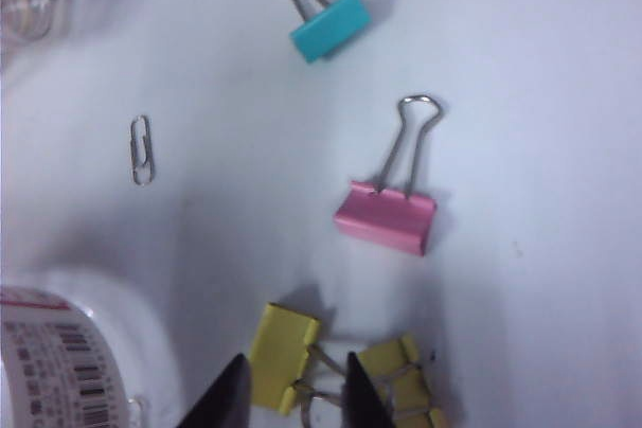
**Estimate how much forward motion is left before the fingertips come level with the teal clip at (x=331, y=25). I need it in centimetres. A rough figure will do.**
Roughly 10 cm.

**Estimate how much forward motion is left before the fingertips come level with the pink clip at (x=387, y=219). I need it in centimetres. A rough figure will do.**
Roughly 5 cm.

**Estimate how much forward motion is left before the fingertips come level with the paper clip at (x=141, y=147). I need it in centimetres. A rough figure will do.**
Roughly 9 cm.

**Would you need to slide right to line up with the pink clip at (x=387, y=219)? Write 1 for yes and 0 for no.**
1

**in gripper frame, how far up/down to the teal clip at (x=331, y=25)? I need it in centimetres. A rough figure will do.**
The gripper should go 4 cm up.

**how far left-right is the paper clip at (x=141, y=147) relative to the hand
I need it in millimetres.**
Looks like 68 mm to the left.

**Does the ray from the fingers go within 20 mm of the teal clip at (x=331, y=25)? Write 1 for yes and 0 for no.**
0

